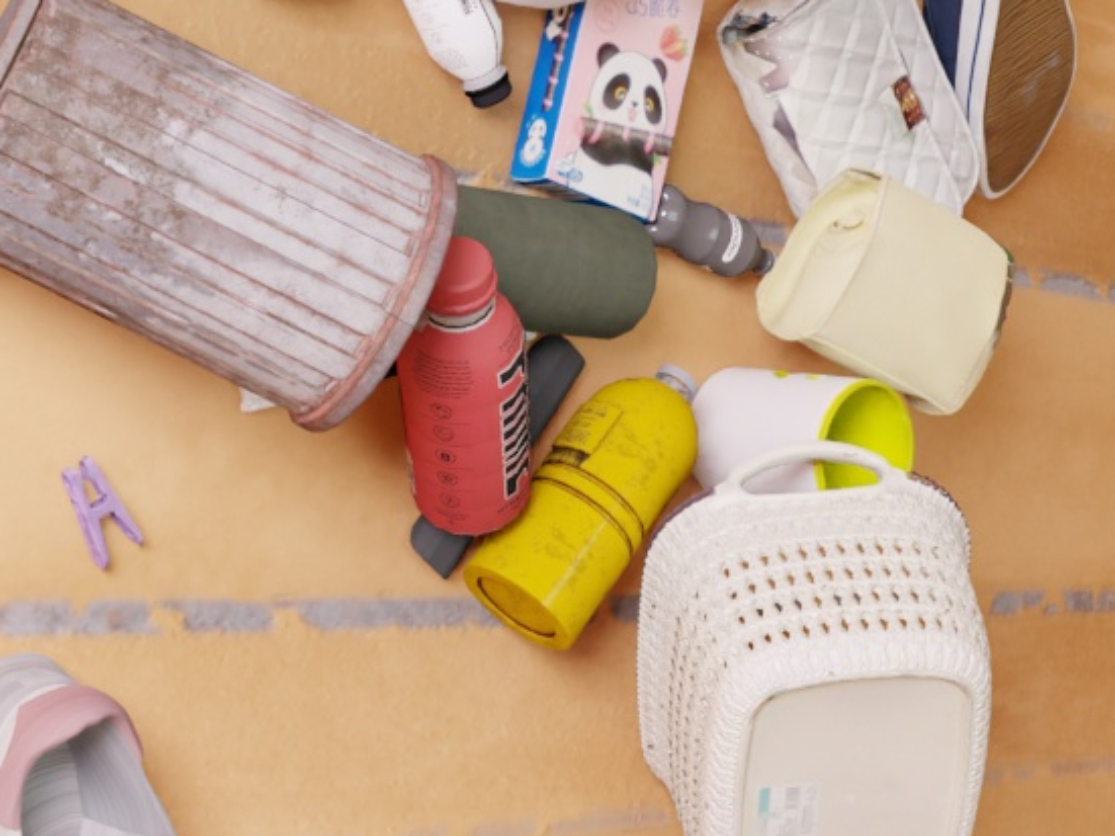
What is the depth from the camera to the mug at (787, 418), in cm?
107.6
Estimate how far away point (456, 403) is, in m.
0.866
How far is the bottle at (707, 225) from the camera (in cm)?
107.4
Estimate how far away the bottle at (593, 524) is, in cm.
100.4
